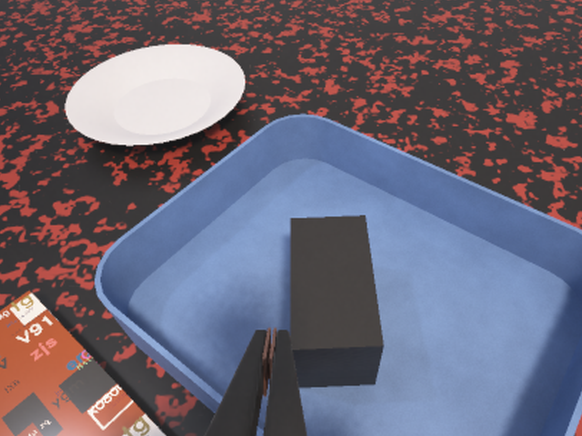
Q1. If we only count the gripper's forward direction, how far is the tray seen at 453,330 from the fingertips, in centimetres?
A1. roughly 9.8cm

Q2. Do we move right or left to line up with the plate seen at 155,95?
A2. left

Q3. what's the forward distance to the block seen at 333,303 from the fingertips along the gripper's axis
Answer in centimetres.
A3. roughly 6.8cm

Q4. Sideways adjustment for the tray, in centimetres?
A4. right: 8.9cm

Q5. how much up/down does the arm need to go, in the tool frame, to face the plate straight on
Answer in centimetres.
A5. up: 6.1cm

Q6. Along the approach direction, how far is the spot at 447,198 past the fingertips, in centimetres?
A6. roughly 15.7cm

